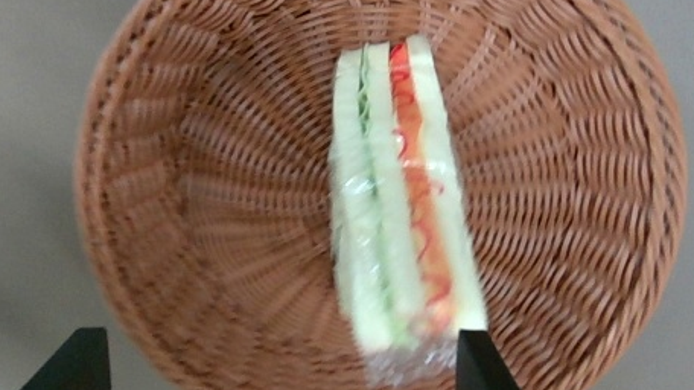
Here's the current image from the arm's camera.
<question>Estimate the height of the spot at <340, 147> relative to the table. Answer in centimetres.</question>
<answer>~7.0 cm.</answer>
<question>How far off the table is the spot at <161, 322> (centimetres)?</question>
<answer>~5.0 cm.</answer>
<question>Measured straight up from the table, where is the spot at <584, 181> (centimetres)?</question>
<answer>~1.8 cm.</answer>
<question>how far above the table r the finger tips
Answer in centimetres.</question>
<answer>~18.1 cm.</answer>
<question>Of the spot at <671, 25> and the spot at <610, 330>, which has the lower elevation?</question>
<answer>The spot at <671, 25>.</answer>
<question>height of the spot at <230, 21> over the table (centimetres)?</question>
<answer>~2.3 cm.</answer>
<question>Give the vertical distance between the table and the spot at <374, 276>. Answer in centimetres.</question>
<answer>~11.7 cm.</answer>
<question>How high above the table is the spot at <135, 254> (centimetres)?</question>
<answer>~4.5 cm.</answer>
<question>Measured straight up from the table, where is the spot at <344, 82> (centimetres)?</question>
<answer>~4.0 cm.</answer>
